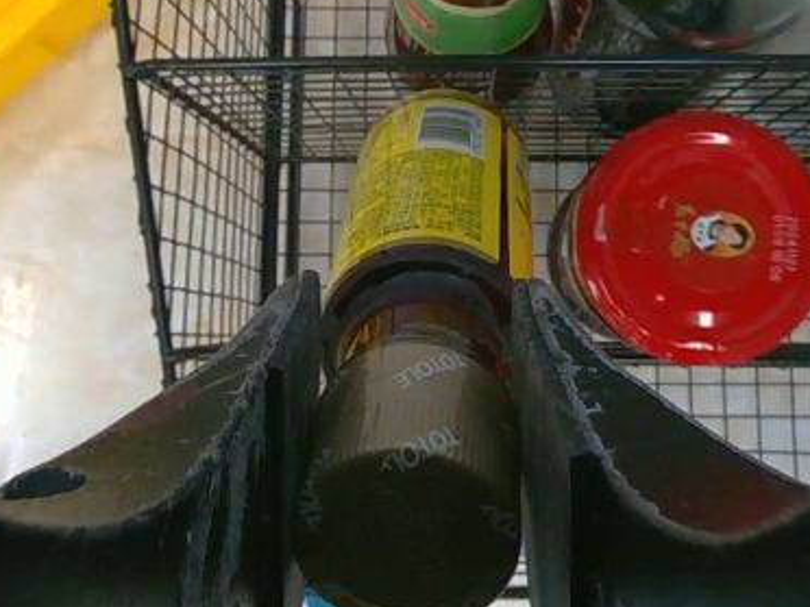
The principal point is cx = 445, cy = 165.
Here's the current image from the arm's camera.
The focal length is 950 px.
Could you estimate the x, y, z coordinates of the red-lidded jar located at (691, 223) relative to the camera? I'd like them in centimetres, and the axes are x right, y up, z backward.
6.3, -1.5, -24.3
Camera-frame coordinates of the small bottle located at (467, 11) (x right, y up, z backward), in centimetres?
0.5, 3.7, -22.9
